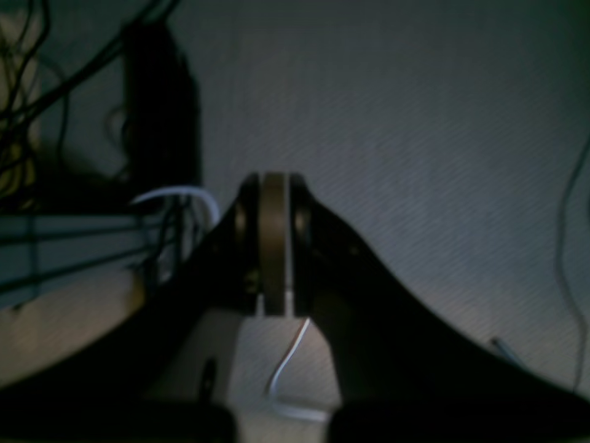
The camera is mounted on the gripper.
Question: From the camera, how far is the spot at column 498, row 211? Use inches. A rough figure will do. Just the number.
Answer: 15

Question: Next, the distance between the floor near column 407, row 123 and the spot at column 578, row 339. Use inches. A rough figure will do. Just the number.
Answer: 13

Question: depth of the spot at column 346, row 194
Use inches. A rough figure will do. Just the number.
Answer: 15

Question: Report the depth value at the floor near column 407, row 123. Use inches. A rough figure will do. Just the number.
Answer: 15

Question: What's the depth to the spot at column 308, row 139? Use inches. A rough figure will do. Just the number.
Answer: 14

